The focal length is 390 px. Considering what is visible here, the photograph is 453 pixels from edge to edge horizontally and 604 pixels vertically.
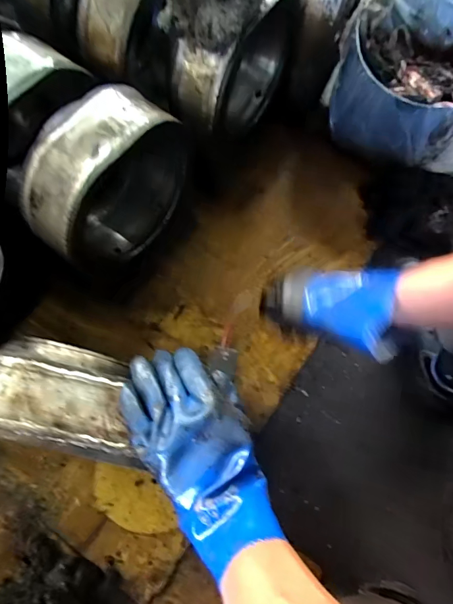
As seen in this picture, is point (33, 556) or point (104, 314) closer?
point (33, 556)

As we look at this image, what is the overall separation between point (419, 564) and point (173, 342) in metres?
0.50

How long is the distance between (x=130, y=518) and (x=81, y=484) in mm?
89

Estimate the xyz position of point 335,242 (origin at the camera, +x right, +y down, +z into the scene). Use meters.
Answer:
(0.205, -0.112, 0.736)

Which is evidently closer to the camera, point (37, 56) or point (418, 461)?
point (37, 56)

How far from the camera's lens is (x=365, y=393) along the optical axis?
2.139 feet

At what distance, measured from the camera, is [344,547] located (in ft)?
1.90

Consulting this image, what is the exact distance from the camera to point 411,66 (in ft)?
2.27

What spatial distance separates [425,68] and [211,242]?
48.3cm

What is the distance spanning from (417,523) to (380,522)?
57 mm

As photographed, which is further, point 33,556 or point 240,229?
point 240,229

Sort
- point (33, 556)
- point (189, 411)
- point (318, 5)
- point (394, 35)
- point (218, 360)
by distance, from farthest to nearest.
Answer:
point (394, 35) → point (318, 5) → point (33, 556) → point (218, 360) → point (189, 411)

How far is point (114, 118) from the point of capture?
432 mm

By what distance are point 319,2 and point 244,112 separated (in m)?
0.20

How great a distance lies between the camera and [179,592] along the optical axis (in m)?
0.56

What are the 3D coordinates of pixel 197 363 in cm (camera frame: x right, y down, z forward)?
(-3.1, 6.7, 42.3)

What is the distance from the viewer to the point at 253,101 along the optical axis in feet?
2.27

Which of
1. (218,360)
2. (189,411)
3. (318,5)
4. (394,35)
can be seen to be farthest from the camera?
(394,35)

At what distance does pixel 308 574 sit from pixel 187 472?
14.1 centimetres

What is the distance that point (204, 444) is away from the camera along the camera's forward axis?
373mm

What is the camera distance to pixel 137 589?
21.64 inches

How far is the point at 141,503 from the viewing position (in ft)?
1.91

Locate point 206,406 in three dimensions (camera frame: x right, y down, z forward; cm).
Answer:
(-1.9, 10.1, 38.0)
